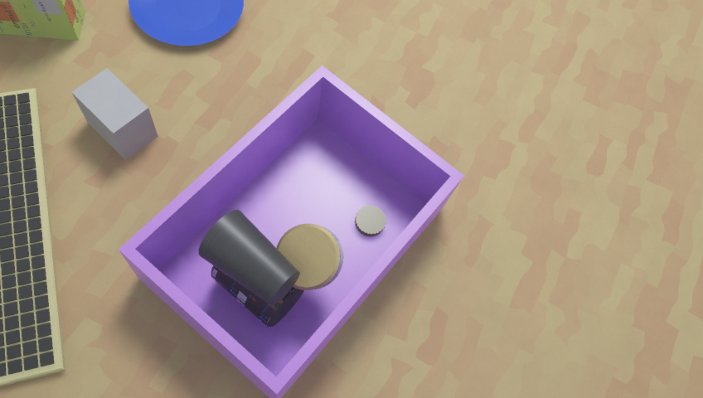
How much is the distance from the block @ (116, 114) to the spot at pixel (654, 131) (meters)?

0.881

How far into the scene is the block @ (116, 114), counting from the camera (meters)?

0.859

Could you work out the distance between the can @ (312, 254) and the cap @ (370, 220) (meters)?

0.164

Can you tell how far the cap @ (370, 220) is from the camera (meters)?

0.915

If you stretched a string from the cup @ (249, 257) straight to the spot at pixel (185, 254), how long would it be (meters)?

0.185

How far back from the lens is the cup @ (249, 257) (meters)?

0.728

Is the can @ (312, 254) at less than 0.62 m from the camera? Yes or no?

no

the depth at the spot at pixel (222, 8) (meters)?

1.049

